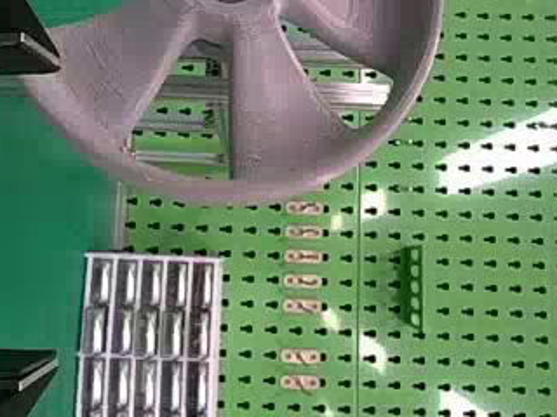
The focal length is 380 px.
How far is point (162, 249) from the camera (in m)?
0.76
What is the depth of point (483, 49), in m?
0.81
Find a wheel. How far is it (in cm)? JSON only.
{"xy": [295, 146], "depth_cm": 24.9}
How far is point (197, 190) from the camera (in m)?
0.22
